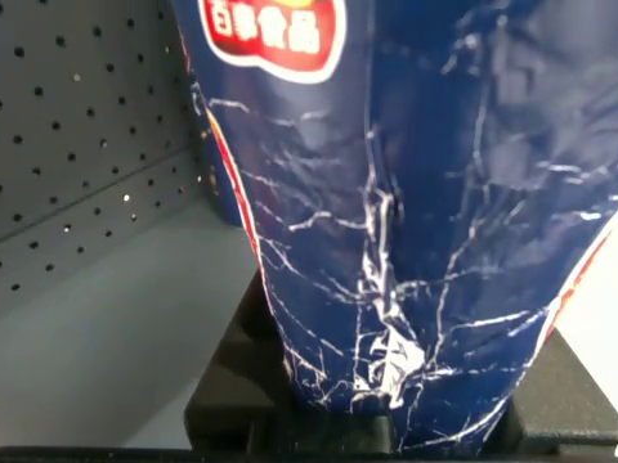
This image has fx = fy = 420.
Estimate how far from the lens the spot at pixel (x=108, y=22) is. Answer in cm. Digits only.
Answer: 28
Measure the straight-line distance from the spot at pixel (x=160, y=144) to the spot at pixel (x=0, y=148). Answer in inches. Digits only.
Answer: 4
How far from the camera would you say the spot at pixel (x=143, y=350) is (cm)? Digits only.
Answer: 28
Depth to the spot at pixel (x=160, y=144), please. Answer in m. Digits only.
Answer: 0.34
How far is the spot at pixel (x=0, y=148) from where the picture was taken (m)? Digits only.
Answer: 0.26
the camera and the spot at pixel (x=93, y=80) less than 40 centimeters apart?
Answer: yes
